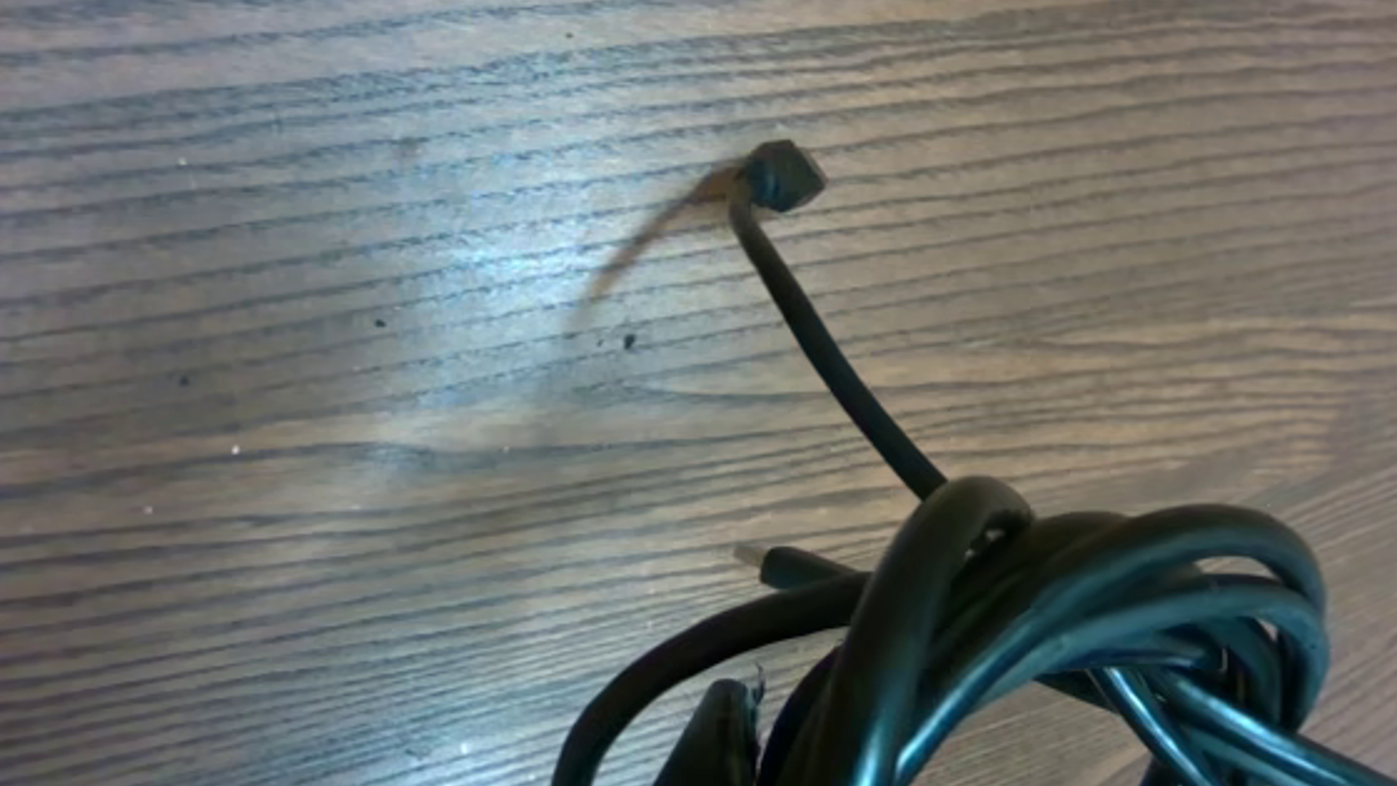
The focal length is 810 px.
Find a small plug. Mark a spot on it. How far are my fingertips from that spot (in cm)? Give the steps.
Where the fingertips would meet: pixel (785, 727), depth ≈ 9.5 cm
Small plug: pixel (782, 173), depth ≈ 21.8 cm
Forward = object depth - fingertip depth = 21.8 - 9.5 = 12.3 cm
Right of the fingertips ≈ -0.2 cm
Down from the fingertips ≈ -10.5 cm
Total distance = √(forward² + right² + down²) = √(12.3² + (-0.2)² + (-10.5)²) = 16.2 cm
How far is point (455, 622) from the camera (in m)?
0.195
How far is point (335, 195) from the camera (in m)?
0.174
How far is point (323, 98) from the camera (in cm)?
17.0
